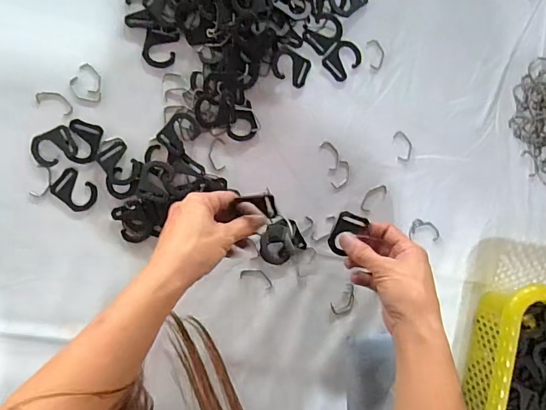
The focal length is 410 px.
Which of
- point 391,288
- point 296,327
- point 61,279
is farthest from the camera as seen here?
point 296,327

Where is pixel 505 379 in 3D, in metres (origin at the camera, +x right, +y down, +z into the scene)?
(0.241, 0.180, 0.424)

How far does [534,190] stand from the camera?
517 mm

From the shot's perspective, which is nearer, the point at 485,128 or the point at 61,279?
the point at 61,279

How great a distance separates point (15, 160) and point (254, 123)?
254mm

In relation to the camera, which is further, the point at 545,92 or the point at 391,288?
the point at 545,92

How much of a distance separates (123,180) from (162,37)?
6.28 inches

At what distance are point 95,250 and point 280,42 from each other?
303 millimetres

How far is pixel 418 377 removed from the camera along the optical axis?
0.328 metres

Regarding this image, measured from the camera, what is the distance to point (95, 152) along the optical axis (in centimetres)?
43.5

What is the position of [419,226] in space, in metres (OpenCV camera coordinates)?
(0.177, 0.026, 0.496)

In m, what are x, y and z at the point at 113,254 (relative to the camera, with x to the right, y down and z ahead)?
(-0.171, 0.053, 0.442)

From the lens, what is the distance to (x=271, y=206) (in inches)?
15.46

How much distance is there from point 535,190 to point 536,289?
152 millimetres

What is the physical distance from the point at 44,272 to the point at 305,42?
380 millimetres

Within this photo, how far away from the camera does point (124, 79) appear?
43.9 cm

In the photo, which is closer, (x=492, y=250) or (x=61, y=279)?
(x=61, y=279)

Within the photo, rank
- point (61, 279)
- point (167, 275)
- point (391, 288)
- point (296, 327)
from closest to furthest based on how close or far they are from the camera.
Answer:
point (167, 275) < point (391, 288) < point (61, 279) < point (296, 327)

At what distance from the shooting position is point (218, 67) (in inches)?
17.54

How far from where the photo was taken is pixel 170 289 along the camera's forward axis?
31.1 cm

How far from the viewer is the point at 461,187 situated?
19.82 inches

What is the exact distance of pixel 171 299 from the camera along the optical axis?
0.314 m

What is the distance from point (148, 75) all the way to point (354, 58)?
0.233 meters
